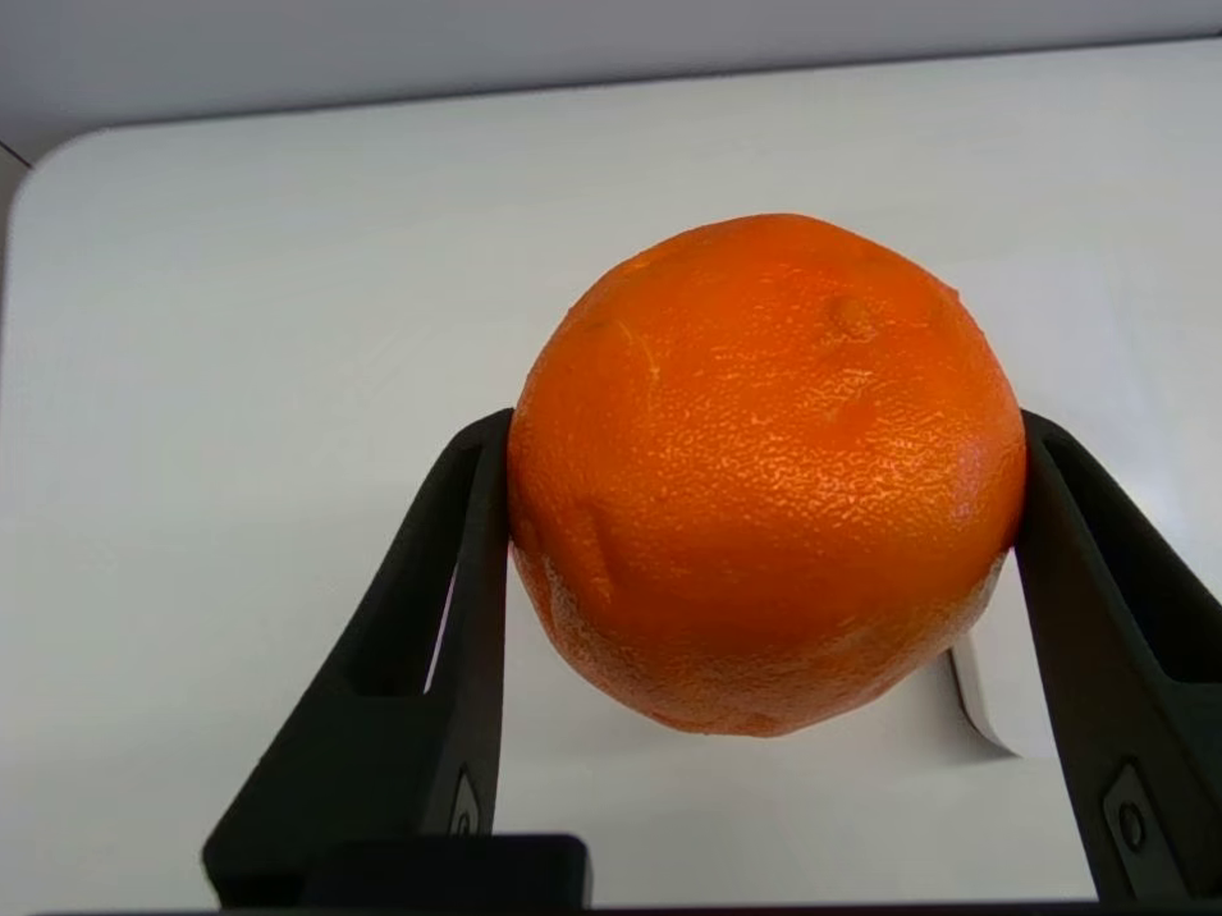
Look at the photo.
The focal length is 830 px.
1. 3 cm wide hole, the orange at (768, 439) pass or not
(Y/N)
N
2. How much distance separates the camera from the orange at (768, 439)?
Around 89 mm
